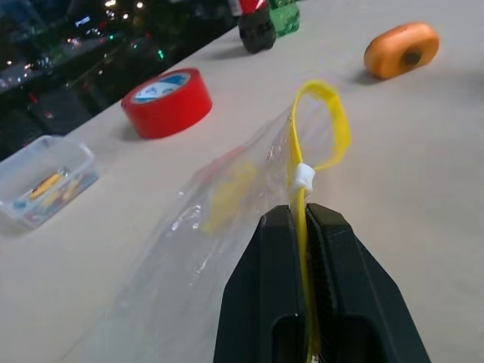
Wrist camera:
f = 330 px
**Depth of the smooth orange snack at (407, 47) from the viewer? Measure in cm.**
About 31.6 cm.

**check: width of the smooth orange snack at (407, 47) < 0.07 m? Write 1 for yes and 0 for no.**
1

